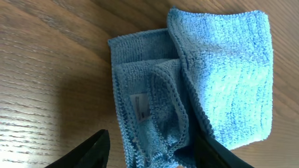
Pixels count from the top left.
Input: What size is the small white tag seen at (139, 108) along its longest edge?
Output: 18 mm.
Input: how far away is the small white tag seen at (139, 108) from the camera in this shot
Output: 98 mm.
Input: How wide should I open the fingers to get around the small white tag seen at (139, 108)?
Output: 10 mm.
